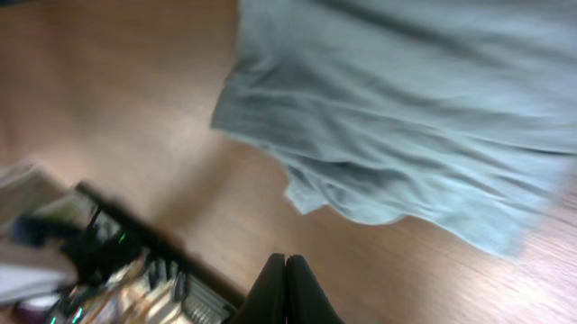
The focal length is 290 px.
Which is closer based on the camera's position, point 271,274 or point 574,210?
point 271,274

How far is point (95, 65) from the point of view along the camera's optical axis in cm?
42.9

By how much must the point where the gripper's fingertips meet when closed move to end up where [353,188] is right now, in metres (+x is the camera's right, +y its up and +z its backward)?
(0.051, 0.014, -0.123)

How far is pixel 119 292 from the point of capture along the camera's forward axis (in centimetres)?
56.6

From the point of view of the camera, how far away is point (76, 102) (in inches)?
19.89

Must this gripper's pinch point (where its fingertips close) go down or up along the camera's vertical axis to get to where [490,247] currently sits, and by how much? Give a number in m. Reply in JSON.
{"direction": "down", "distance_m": 0.033}

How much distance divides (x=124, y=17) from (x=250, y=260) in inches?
13.84

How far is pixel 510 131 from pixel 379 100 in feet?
0.286

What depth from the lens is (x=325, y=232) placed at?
31.3 centimetres

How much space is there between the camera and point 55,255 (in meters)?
0.415

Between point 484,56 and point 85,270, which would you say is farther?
point 85,270

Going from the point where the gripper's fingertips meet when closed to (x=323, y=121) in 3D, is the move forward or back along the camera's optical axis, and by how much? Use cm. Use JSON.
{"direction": "forward", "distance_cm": 11.4}

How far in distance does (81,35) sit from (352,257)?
18.69 inches

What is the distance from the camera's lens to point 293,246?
0.349 meters

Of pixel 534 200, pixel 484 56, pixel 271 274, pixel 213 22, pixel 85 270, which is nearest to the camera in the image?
pixel 271 274

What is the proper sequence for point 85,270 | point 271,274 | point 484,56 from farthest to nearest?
point 85,270 > point 484,56 > point 271,274

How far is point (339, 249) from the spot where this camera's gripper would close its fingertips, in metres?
0.233

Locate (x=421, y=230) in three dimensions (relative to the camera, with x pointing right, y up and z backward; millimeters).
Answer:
(118, -61, -254)

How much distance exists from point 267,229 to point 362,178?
18.4cm

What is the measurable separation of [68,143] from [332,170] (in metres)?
0.616

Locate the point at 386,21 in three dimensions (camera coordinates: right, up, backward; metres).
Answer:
(0.065, 0.091, -0.189)

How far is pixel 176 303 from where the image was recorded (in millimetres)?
535

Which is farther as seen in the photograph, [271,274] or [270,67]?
[270,67]

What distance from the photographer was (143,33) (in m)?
0.345

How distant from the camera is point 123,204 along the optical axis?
568mm

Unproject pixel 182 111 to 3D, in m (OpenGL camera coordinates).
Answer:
(-0.128, 0.062, -0.361)

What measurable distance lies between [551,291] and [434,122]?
16.1 centimetres
